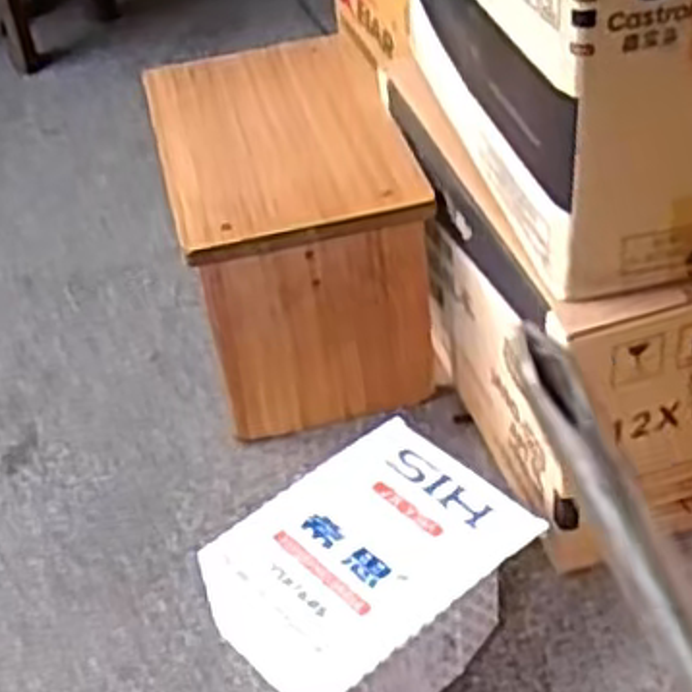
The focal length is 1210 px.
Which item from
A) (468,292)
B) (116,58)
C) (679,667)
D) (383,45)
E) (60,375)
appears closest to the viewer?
(679,667)

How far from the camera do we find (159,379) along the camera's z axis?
3.662 feet

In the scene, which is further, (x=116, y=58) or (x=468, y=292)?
(x=116, y=58)

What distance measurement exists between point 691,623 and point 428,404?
29.6 centimetres

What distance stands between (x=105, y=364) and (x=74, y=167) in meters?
0.358

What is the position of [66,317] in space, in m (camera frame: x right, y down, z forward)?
(-0.273, -0.027, 1.178)

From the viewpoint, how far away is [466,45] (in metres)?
0.824

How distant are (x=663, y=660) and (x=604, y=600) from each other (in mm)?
60

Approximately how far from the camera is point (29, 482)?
1.023 metres

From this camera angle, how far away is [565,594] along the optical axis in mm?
892

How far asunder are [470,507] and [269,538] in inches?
5.58

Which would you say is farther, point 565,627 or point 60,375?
point 60,375

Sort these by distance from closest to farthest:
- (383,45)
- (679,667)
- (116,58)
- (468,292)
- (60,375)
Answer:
(679,667) → (468,292) → (60,375) → (383,45) → (116,58)

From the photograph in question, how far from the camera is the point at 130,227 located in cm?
128.6

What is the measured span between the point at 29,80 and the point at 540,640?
40.18 inches

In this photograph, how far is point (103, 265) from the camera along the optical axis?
1235mm

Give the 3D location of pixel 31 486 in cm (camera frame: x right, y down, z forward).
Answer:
(-26.5, 11.8, 101.9)

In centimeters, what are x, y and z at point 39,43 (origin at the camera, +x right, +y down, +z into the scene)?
(-40.5, -39.9, 158.9)

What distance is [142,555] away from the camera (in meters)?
0.952

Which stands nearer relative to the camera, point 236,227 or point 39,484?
point 236,227

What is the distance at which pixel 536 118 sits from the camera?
73.3 centimetres

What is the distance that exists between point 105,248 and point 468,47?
558 millimetres

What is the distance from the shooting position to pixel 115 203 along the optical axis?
1.332 metres
